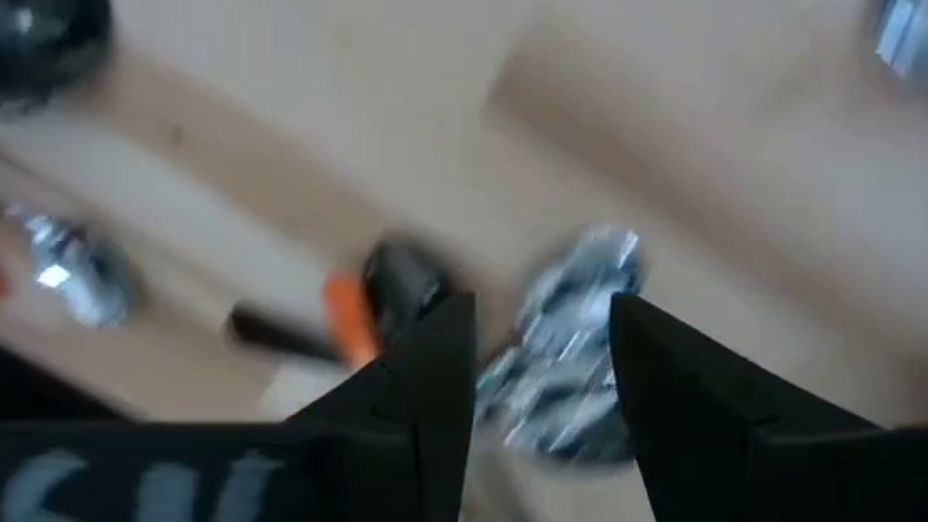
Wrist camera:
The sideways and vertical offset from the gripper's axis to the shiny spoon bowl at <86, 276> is 7.2 in to the left and 1.7 in down.
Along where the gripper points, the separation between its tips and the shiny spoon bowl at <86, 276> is 4.2 in.
